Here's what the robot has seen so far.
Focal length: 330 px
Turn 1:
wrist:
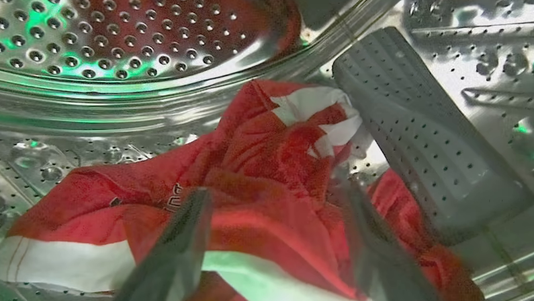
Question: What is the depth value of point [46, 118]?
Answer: 28.7 cm

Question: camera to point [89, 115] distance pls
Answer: 30.2 cm

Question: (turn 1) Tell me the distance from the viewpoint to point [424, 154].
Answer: 22.0 cm

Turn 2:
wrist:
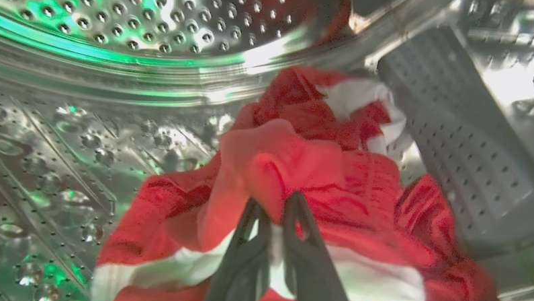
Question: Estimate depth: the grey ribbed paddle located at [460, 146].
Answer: 22.6 cm

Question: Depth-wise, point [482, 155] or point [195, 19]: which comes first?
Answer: Point [482, 155]

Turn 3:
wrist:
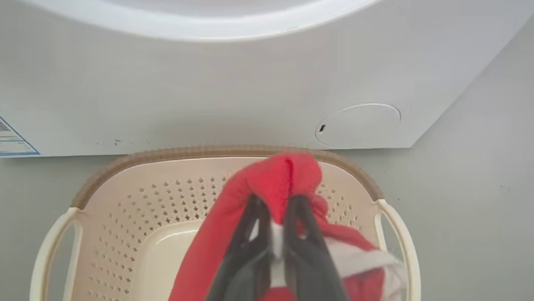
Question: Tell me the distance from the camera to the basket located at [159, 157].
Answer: 33.6 cm

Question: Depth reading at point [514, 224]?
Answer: 48.7 cm

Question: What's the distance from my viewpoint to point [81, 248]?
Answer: 30.6 cm

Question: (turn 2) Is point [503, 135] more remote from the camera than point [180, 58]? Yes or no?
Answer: No

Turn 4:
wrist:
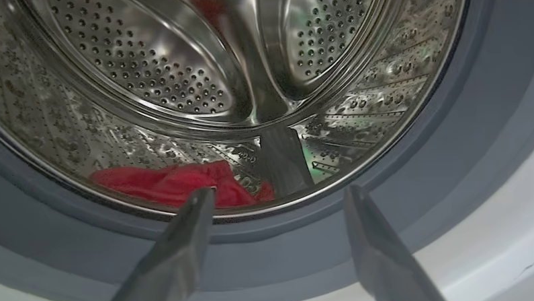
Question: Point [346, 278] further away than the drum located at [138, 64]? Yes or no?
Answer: No

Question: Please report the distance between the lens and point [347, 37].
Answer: 53.1 cm

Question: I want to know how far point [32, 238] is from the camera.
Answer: 19.3 cm

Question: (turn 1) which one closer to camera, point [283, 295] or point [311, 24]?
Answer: Point [283, 295]

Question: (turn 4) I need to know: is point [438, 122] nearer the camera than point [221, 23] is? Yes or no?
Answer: Yes

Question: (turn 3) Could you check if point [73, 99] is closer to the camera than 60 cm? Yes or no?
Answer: Yes

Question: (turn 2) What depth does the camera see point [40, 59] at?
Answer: 28.7 cm

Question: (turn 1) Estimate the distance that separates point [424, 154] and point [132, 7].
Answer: 27.3 cm

